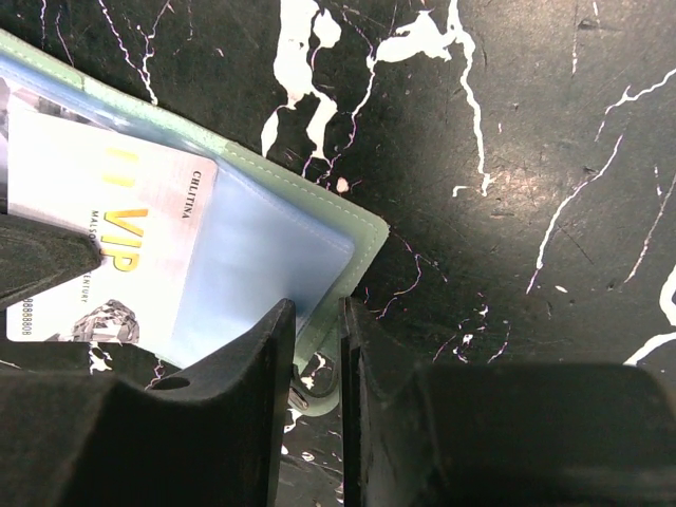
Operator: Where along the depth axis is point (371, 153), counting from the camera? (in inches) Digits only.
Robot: 4.9
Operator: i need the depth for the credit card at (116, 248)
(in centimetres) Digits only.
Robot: 14.1
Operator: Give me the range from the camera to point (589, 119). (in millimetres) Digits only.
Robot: 109
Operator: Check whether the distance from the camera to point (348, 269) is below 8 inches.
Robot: Yes
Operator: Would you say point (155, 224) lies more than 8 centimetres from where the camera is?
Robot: Yes
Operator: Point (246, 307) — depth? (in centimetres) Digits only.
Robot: 15.1
